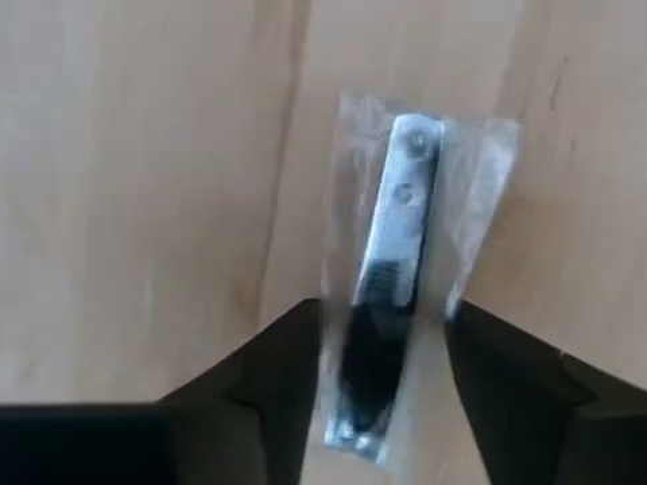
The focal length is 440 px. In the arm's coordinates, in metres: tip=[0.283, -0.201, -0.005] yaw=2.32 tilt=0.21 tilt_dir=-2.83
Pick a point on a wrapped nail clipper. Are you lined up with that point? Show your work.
Wrapped nail clipper: pixel (392, 275)
Going straight down, the gripper lands at: (386, 322)
Error right in the image ≈ -0.001 m
Error up in the image ≈ 0.014 m
Image right, in the arm's axes = (cos(yaw), sin(yaw)) = (cos(2.32), sin(2.32)) = (-0.681, 0.732)
Image up, in the arm's axes = (-sin(yaw), cos(yaw)) = (-0.732, -0.681)
Move = error right · image right + error up · image up = -0.001 · (-0.681, 0.732) + 0.014 · (-0.732, -0.681) = (-0.010, -0.010) m
Target = tip + move = (0.283, -0.201) + (-0.010, -0.010) = (0.273, -0.211) m
Distance to move = √((-0.010)² + (-0.010)²) = 0.014 m
Lined up (within 0.02 m)? 0.014 < 0.02, so yes
